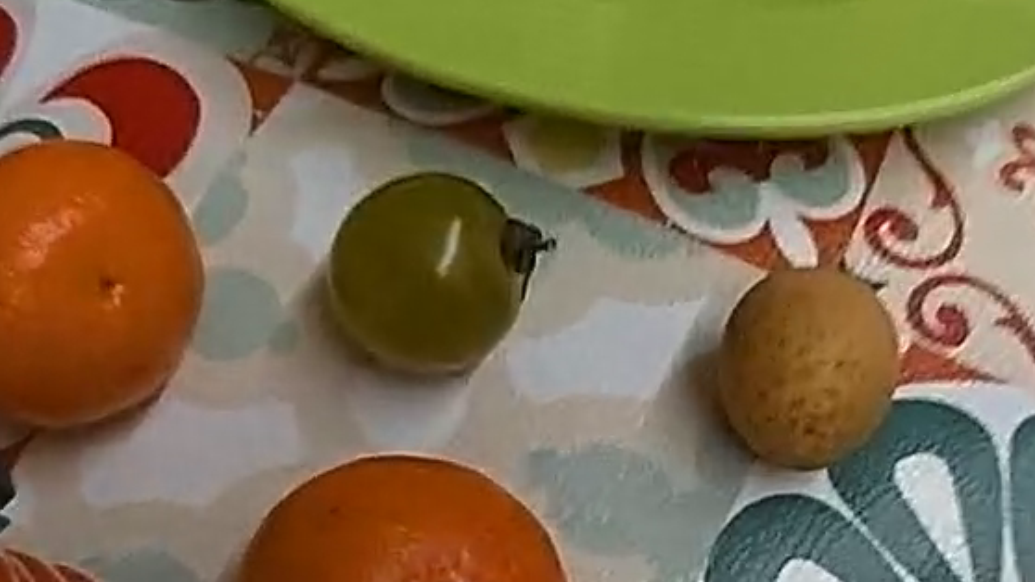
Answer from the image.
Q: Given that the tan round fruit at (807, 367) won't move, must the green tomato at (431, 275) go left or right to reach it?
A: right
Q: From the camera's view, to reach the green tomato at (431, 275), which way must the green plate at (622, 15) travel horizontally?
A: left
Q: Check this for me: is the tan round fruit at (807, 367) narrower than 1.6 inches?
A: yep
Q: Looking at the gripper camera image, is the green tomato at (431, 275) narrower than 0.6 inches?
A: nope
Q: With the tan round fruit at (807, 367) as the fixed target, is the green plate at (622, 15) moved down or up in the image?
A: down
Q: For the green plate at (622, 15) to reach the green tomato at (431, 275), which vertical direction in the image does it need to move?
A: down
